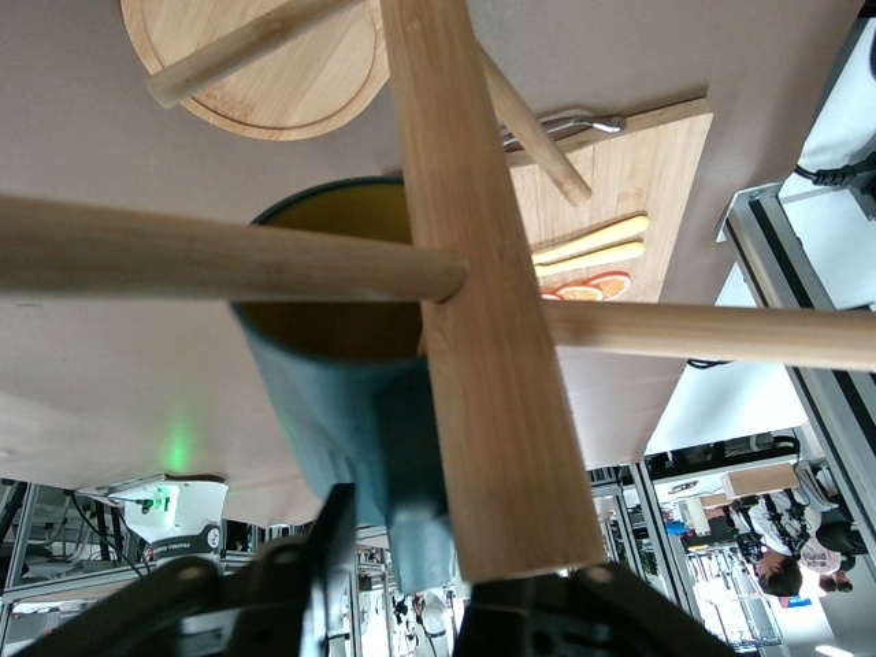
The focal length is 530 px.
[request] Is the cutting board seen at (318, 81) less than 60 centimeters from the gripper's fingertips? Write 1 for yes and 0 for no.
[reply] 1
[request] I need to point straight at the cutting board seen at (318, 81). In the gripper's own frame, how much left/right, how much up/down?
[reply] left: 6.4 centimeters / up: 19.9 centimeters
